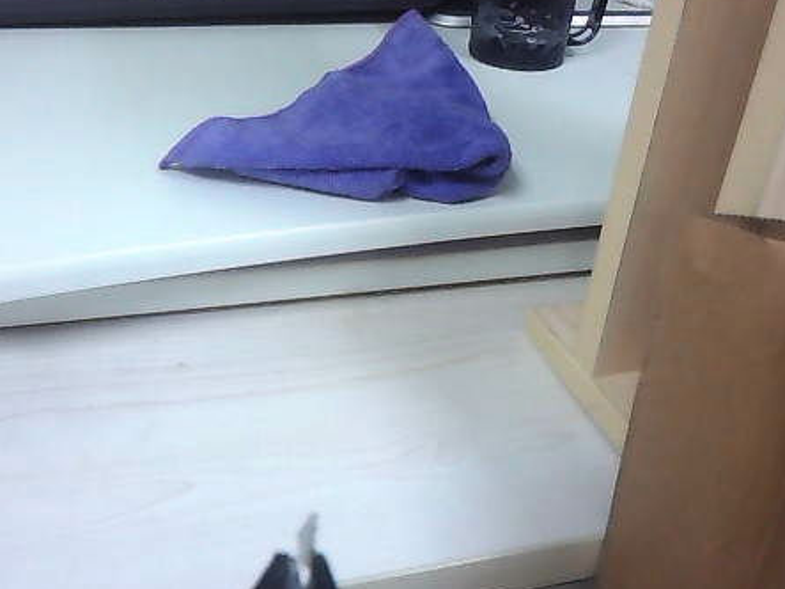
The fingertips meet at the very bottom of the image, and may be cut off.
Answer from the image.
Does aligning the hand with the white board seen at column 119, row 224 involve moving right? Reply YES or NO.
NO
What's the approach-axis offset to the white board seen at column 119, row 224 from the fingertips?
0.259 m
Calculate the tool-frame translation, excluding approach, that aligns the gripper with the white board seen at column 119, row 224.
0.111 m to the left; 0.082 m down
